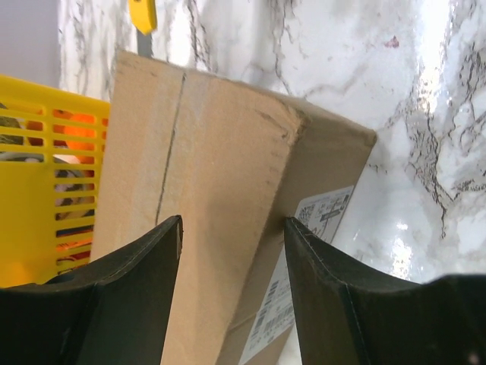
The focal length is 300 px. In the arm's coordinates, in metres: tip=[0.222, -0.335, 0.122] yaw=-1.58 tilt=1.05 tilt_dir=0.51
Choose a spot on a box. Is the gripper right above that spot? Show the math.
Box: pixel (228, 155)
Where the gripper would land: (232, 223)
Offset right in the image ~ 0.000 m
Offset up in the image ~ 0.034 m
Image right, in the arm's axes = (cos(yaw), sin(yaw)) = (cos(-1.58), sin(-1.58)) = (-0.009, -1.000)
Image up, in the arm's axes = (-sin(yaw), cos(yaw)) = (1.000, -0.009)
Move = offset right * image right + offset up * image up = 0.000 * (-0.009, -1.000) + 0.034 * (1.000, -0.009) = (0.034, 0.000) m
Target = tip + move = (0.222, -0.335) + (0.034, 0.000) = (0.256, -0.335) m
Length of the move = sqrt(0.034**2 + 0.000**2) = 0.034 m
Lined up (within 0.02 m)? 0.034 >= 0.02, so no
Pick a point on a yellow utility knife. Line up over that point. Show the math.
Yellow utility knife: pixel (149, 26)
Where the gripper would land: (232, 223)
Offset right in the image ~ -0.061 m
Offset up in the image ~ 0.115 m
Image right, in the arm's axes = (cos(yaw), sin(yaw)) = (cos(-1.58), sin(-1.58)) = (-0.009, -1.000)
Image up, in the arm's axes = (-sin(yaw), cos(yaw)) = (1.000, -0.009)
Move = offset right * image right + offset up * image up = -0.061 * (-0.009, -1.000) + 0.115 * (1.000, -0.009) = (0.116, 0.060) m
Target = tip + move = (0.222, -0.335) + (0.116, 0.060) = (0.338, -0.275) m
Length of the move = sqrt(0.116**2 + 0.060**2) = 0.131 m
Already lined up (within 0.02 m)? 0.131 >= 0.02, so no
